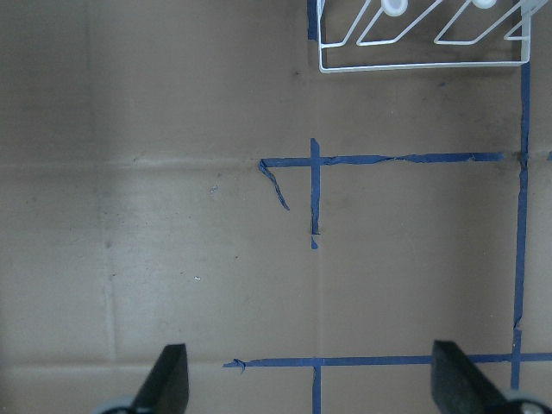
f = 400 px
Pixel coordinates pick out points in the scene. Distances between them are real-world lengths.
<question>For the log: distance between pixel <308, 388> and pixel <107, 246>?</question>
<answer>29.6 centimeters.</answer>
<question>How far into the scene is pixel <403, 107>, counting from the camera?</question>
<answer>45.3 centimeters.</answer>
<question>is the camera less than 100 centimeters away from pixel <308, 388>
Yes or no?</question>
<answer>Yes.</answer>
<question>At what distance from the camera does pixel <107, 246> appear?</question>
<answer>47.4 centimeters.</answer>
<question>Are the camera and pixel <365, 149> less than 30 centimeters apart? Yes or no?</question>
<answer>No.</answer>
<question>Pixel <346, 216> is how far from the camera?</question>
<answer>46.7 centimeters.</answer>
